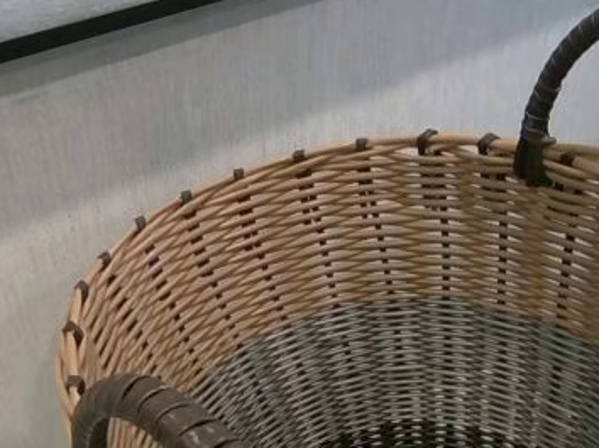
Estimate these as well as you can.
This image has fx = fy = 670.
What depth does the camera see the spot at [520, 222] at?
(A) 17 inches
(B) 8 inches
=> A
Taking 37 inches as the threshold, is the spot at [393, 437] beyond it from the camera?
(A) No
(B) Yes
=> A
What's the distance from my viewpoint to the spot at [263, 136]?
(A) 4 inches
(B) 13 inches
(C) 22 inches
(D) 7 inches
=> C
What's the distance to the spot at [484, 267] from the camera position?
(A) 29 inches
(B) 18 inches
=> B
Has the spot at [54, 338] got more than 40 inches of space between it and the camera?
(A) Yes
(B) No
=> B
